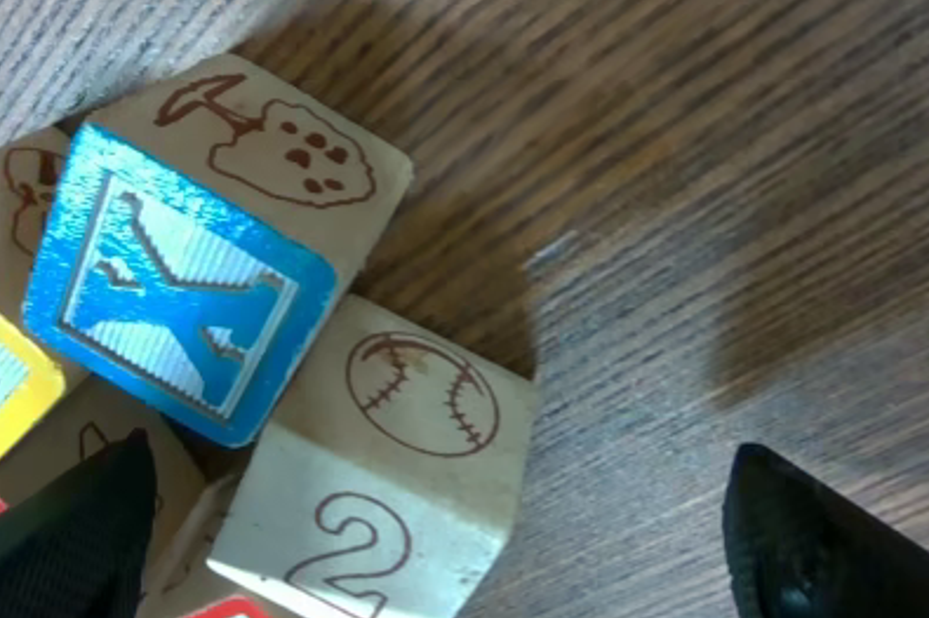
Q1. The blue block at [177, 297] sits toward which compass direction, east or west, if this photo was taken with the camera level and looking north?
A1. West.

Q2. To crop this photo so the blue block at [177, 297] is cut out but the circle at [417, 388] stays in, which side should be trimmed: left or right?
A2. Left.

